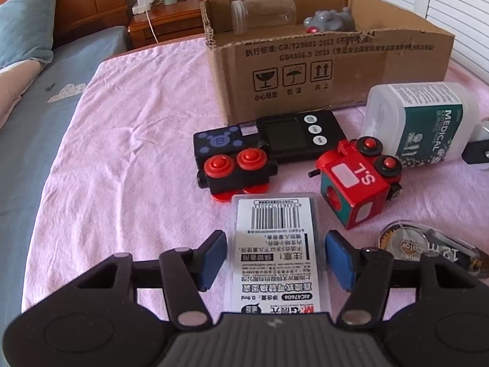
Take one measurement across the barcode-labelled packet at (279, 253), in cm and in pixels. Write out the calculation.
Actual size ~ 4.9 cm
Edge pixels: (232, 253), (320, 253)
Size in pixels = 320 - 232 = 88 px
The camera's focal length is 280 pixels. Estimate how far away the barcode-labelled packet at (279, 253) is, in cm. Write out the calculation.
Distance = focal length * actual size / size in pixels = 280 * 4.9 / 88 = 15.6 cm
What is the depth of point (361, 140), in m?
0.186
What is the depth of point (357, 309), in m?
0.062
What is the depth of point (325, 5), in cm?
40.5
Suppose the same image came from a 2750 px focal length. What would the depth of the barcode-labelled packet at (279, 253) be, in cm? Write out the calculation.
Distance = focal length * actual size / size in pixels = 2750 * 4.9 / 88 = 153.1 cm
